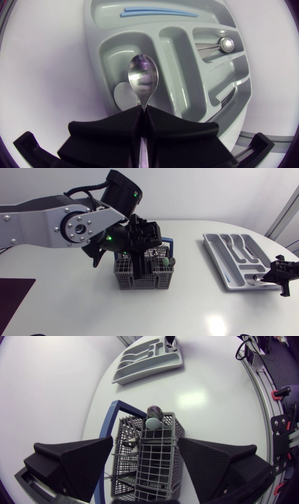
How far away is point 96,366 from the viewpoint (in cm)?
75.5

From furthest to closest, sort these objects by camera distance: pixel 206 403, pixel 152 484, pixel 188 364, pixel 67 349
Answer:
pixel 67 349 > pixel 188 364 > pixel 206 403 > pixel 152 484

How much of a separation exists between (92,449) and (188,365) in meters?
0.43

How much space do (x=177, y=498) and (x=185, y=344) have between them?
2.058 feet

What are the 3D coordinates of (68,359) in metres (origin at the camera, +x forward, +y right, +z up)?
(0.533, -0.538, 0.376)

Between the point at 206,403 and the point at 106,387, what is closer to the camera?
the point at 206,403

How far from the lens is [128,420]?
0.26 m

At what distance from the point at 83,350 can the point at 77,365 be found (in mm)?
158

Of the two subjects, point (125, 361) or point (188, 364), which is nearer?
point (188, 364)

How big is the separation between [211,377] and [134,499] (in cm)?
41.7

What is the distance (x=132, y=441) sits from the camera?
20.1 cm

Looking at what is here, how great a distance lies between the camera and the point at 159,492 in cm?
16.0

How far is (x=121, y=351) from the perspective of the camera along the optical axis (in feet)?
3.42

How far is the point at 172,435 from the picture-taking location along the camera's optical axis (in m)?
0.19

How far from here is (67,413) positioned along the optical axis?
53.5 cm

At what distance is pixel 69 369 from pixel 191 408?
0.76 metres

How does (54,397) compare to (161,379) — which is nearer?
(161,379)

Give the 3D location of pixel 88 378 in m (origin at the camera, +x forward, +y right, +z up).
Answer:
(0.684, -0.428, 0.256)

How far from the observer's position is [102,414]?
1.802 ft

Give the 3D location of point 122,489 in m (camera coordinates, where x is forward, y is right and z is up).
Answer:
(0.221, -0.060, -0.205)

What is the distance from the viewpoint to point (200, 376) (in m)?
0.33

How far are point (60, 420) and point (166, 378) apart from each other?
2.057ft

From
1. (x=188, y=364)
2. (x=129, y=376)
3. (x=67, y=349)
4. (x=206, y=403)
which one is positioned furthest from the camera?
(x=67, y=349)
